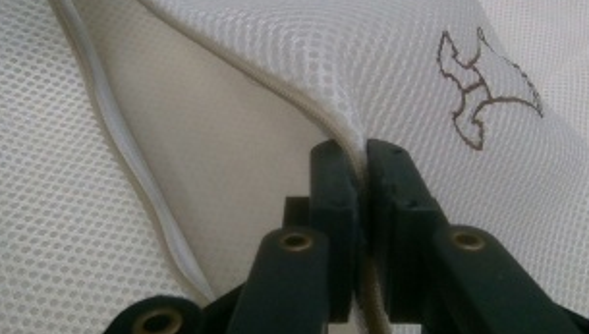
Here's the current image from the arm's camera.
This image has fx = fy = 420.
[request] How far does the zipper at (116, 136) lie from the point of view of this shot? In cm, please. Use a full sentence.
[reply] The zipper at (116, 136) lies at roughly 19.0cm from the camera.
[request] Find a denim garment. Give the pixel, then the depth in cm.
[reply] I don't see a denim garment.
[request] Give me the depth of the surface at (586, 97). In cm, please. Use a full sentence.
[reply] The surface at (586, 97) appears at a camera distance of 26.9cm.
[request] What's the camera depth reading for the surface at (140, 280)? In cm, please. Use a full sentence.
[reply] From where the picture was taken, the surface at (140, 280) is about 17.0cm away.
